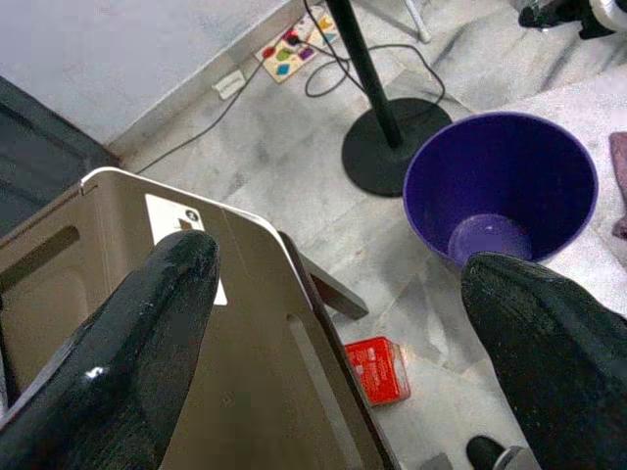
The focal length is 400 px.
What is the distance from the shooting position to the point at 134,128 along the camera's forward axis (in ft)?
4.40

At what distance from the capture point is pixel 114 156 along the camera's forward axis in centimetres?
136.4

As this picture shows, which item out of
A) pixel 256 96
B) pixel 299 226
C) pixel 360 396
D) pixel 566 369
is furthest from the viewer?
pixel 256 96

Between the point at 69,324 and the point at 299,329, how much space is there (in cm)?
17.4

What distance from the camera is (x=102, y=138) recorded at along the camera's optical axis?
1336 mm

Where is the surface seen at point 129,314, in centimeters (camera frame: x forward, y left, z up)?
(6.3, 2.9, -1.3)

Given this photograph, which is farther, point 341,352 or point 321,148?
point 321,148

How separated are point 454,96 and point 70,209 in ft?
3.08

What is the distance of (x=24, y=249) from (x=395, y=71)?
1019 mm

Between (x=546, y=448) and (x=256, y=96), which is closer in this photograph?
(x=546, y=448)

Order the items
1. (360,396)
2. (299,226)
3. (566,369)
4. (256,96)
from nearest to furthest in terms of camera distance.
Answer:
1. (566,369)
2. (360,396)
3. (299,226)
4. (256,96)

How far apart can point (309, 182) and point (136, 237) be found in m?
0.81

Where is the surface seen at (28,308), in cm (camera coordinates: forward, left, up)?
(28.4, 20.5, -5.3)

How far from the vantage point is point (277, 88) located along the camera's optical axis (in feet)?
4.07

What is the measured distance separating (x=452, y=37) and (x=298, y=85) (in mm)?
455

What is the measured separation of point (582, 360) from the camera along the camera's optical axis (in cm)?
6.1

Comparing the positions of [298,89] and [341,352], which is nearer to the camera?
[341,352]

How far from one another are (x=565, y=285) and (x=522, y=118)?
63.3cm

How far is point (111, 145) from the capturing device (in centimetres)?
135.0

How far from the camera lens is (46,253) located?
29.5 cm

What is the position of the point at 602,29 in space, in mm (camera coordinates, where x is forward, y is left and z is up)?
(304, -222, 158)

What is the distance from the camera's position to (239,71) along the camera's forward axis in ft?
4.38

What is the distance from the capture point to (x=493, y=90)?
3.151 ft
